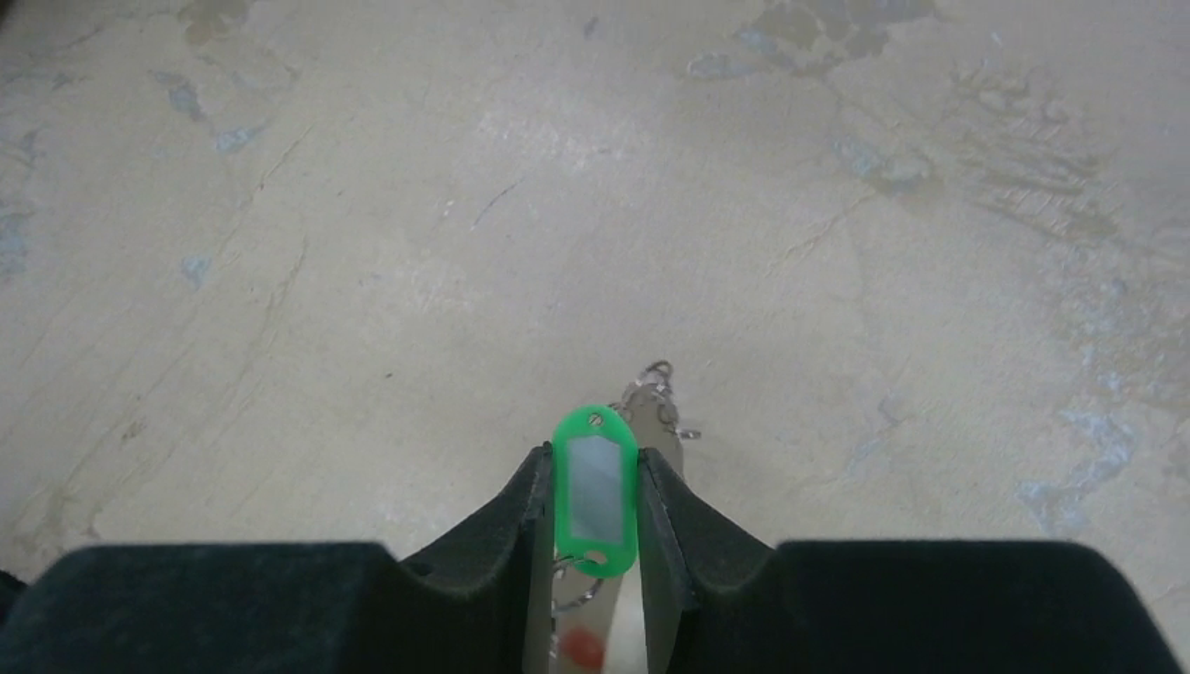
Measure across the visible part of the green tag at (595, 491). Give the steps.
True span ≈ 4.2 cm
Endpoints: (595, 406), (595, 576)
Apparent span = 576 - 406 = 170 px
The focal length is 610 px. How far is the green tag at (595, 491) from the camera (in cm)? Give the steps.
Distance from the camera = focal length * true span / apparent span = 610 * 4.2 / 170 = 15.1 cm
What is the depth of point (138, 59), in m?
0.32
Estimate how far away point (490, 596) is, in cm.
6.3
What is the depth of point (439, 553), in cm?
8.3
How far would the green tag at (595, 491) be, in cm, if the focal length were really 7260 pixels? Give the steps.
Distance from the camera = focal length * true span / apparent span = 7260 * 4.2 / 170 = 179.4 cm
